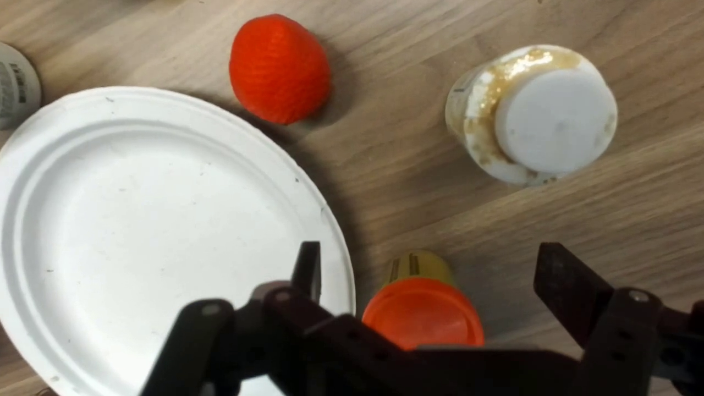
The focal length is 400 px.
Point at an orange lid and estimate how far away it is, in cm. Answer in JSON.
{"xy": [424, 316], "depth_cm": 16.1}
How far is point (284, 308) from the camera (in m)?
0.108
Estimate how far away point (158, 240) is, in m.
0.234
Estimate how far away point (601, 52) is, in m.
0.179
